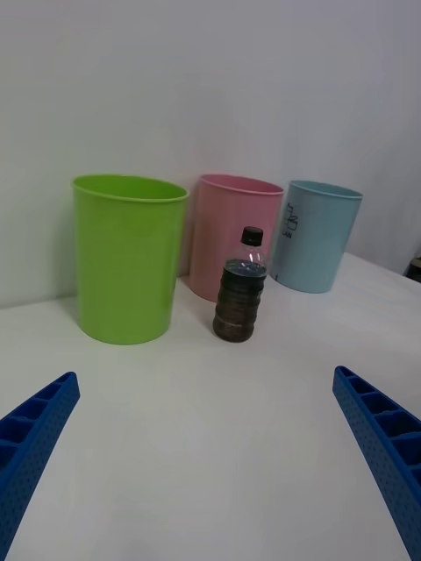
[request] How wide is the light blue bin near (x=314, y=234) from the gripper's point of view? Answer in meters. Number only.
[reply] 0.144
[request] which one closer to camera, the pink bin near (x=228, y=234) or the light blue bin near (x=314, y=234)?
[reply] pink bin
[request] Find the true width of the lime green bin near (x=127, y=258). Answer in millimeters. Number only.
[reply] 137
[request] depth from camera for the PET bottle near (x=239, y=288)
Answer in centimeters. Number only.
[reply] 48.3
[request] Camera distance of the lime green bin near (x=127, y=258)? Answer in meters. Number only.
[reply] 0.432
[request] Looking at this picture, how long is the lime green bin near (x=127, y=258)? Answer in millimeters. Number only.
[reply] 257
